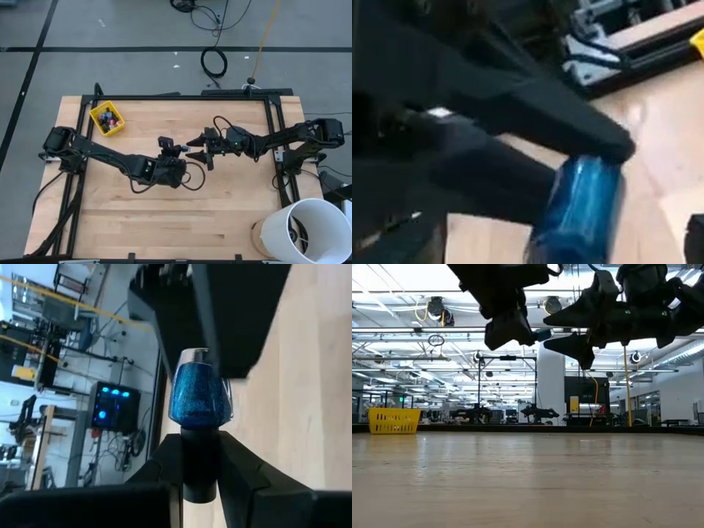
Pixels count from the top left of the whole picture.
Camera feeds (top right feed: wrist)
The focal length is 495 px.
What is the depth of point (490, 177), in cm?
14.0
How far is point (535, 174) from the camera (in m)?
0.140
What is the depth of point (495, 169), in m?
0.140
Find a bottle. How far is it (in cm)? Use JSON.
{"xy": [571, 226], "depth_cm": 10.3}
